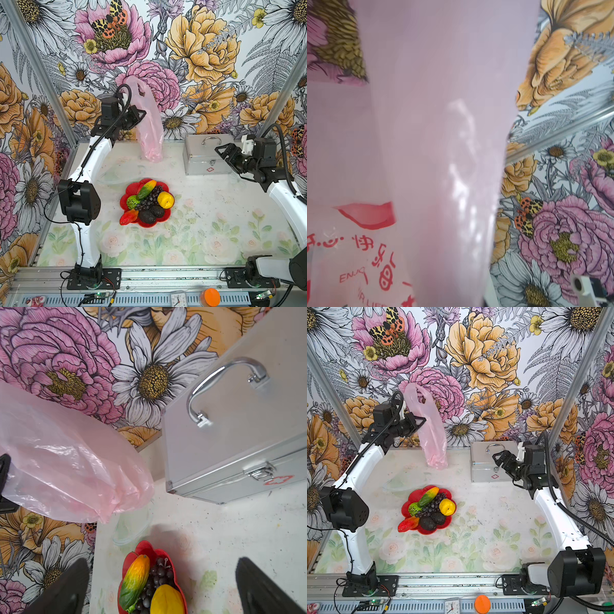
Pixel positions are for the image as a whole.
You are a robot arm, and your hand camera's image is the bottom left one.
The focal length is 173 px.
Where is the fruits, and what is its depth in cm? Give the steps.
Position in the image: (142, 578)
Edge pixels: (124, 577), (144, 587)
Apparent span = √((144 − 124)² + (587 − 577)²) = 22 px
Actual span ≈ 4.9 cm
Depth = focal length × actual span ÷ apparent span = 173 × 4.9 ÷ 22 = 38.5 cm
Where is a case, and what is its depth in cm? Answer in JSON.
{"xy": [295, 411], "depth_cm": 16.5}
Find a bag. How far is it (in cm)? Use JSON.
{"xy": [59, 460], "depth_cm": 32.8}
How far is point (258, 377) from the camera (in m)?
0.19
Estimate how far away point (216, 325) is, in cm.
34.7
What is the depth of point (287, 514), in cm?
28.3
